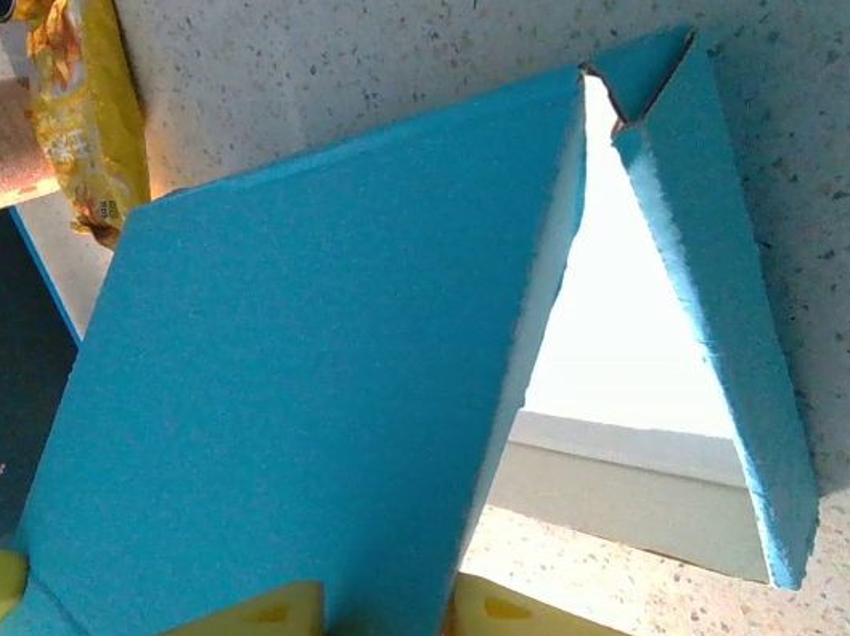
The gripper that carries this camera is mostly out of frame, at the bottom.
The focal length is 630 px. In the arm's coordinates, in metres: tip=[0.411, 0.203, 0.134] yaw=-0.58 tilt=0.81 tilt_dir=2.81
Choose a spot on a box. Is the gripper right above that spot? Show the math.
Box: at (291, 389)
Where the gripper would land: (382, 612)
Error right in the image ≈ -0.044 m
Error up in the image ≈ 0.008 m
Image right, in the arm's axes = (cos(yaw), sin(yaw)) = (cos(-0.58), sin(-0.58)) = (0.836, -0.548)
Image up, in the arm's axes = (-sin(yaw), cos(yaw)) = (0.548, 0.836)
Move = error right × image right + error up × image up = -0.044 × (0.836, -0.548) + 0.008 × (0.548, 0.836) = (-0.032, 0.031) m
New position = tip + move = (0.411, 0.203) + (-0.032, 0.031) = (0.379, 0.234) m
Distance to move = √((-0.032)² + 0.031²) = 0.045 m
Lined up (within 0.02 m)? 0.045 ≥ 0.02, so no
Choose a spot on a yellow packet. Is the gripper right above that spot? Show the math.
Yellow packet: at (82, 100)
Where the gripper would land: (382, 612)
Error right in the image ≈ -0.328 m
Error up in the image ≈ 0.006 m
Image right, in the arm's axes = (cos(yaw), sin(yaw)) = (cos(-0.58), sin(-0.58)) = (0.836, -0.548)
Image up, in the arm's axes = (-sin(yaw), cos(yaw)) = (0.548, 0.836)
Move = error right × image right + error up × image up = -0.328 × (0.836, -0.548) + 0.006 × (0.548, 0.836) = (-0.271, 0.185) m
New position = tip + move = (0.411, 0.203) + (-0.271, 0.185) = (0.140, 0.388) m
Distance to move = √((-0.271)² + 0.185²) = 0.328 m
Lined up (within 0.02 m)? 0.328 ≥ 0.02, so no
